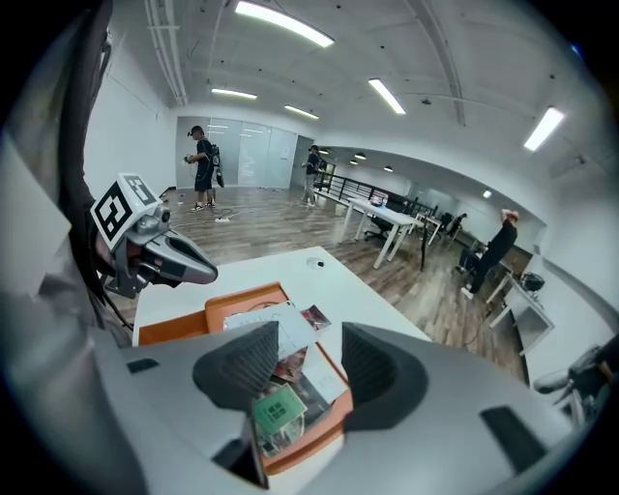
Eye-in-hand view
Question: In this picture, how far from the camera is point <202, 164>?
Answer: Relative to the camera, point <202, 164> sits at a depth of 6.8 feet.

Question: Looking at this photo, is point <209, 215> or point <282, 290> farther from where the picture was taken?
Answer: For point <209, 215> versus point <282, 290>, the deeper object is point <209, 215>.

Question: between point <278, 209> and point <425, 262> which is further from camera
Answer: Of the two, point <278, 209> and point <425, 262>, the farther is point <278, 209>.

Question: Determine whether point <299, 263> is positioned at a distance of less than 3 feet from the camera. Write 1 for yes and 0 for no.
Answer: 1

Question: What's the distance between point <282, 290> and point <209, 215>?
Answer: Point <282, 290> and point <209, 215> sit about 9.6 feet from each other.

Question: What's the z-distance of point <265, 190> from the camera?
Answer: Point <265, 190> is at a depth of 15.7 feet.

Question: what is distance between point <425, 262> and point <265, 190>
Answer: The actual distance between point <425, 262> and point <265, 190> is close to 16.7 feet.

